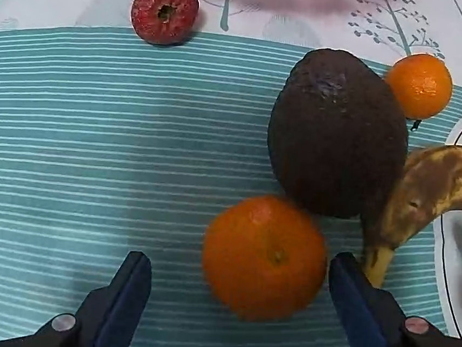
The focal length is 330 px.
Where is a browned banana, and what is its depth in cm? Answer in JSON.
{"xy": [453, 197], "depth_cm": 13.5}
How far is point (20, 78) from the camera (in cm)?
14.8
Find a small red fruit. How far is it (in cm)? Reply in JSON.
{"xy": [164, 13], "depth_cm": 14.7}
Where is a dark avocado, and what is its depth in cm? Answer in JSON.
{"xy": [338, 137], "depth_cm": 10.4}
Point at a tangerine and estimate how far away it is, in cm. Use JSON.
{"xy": [265, 256], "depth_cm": 10.3}
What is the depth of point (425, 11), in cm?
22.2
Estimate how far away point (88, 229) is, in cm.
13.1
